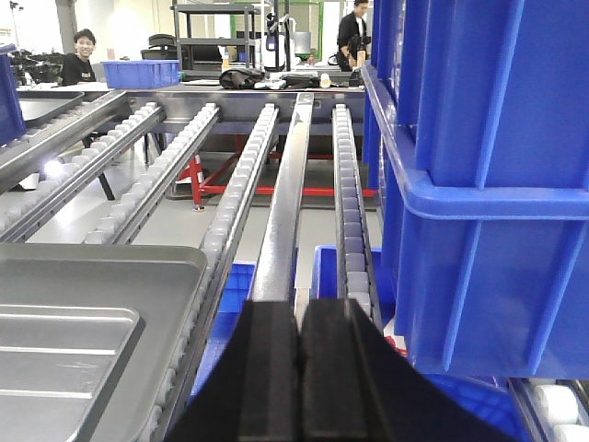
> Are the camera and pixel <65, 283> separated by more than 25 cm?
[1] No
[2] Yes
[2] Yes
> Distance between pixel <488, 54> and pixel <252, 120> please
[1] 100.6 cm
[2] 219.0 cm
[1] 100.6 cm
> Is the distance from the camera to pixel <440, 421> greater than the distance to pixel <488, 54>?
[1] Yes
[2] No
[2] No
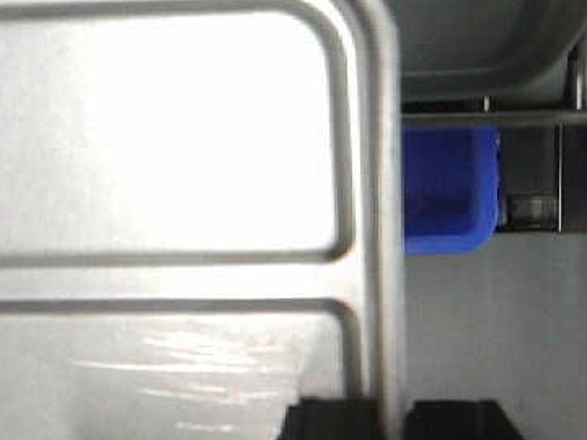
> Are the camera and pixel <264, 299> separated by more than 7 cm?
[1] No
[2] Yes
[2] Yes
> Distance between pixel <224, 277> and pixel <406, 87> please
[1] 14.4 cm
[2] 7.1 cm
[1] 14.4 cm
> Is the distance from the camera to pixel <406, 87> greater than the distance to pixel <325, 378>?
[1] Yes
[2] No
[1] Yes
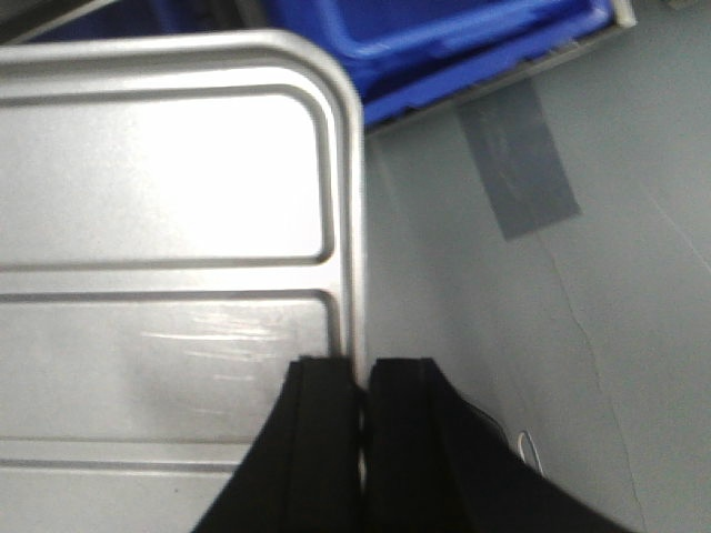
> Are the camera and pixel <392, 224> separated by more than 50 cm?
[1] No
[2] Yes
[2] Yes
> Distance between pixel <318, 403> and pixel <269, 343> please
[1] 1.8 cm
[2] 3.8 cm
[2] 3.8 cm
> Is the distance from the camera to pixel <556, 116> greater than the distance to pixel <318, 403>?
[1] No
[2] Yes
[2] Yes
